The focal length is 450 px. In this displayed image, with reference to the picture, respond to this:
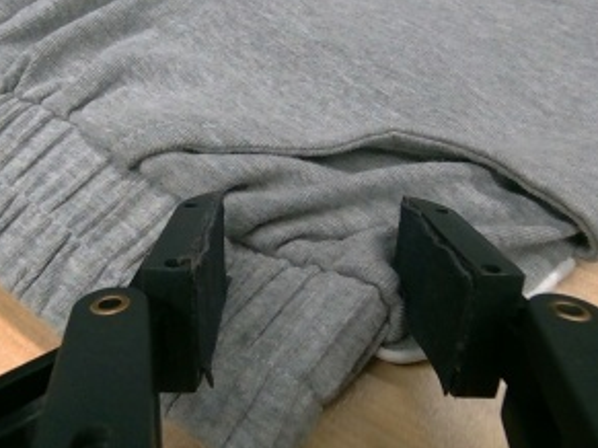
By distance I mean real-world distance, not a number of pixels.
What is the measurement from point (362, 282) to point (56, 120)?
0.349 ft

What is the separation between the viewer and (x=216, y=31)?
6.36 inches

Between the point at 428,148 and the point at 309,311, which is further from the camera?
the point at 428,148

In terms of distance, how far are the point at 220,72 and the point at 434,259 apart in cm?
10.3

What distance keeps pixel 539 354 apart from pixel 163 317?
0.06 meters

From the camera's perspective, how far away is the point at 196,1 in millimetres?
171

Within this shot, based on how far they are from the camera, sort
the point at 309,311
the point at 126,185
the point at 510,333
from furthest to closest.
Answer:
1. the point at 126,185
2. the point at 309,311
3. the point at 510,333

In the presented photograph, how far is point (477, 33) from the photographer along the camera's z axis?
0.546 ft

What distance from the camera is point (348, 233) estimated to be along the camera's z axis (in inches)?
4.39

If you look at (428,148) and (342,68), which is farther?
(342,68)

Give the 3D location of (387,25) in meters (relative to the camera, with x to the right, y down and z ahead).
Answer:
(0.032, -0.073, 0.166)

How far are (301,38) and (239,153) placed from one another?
0.205ft

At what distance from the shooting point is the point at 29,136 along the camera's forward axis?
13.0cm

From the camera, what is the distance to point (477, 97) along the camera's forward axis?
14.7cm

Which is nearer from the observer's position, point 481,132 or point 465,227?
point 465,227

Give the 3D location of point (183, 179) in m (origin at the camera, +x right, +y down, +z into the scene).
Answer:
(-0.031, -0.012, 0.118)

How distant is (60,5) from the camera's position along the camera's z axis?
161 millimetres

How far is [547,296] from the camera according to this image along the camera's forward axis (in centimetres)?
7.0

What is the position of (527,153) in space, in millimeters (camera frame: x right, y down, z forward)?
(63, -20, 127)

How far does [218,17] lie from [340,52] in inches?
1.88

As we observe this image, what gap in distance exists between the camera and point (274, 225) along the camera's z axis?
113mm

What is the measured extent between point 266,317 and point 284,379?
14 millimetres

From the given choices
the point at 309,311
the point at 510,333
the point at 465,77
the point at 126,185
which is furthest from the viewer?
the point at 465,77
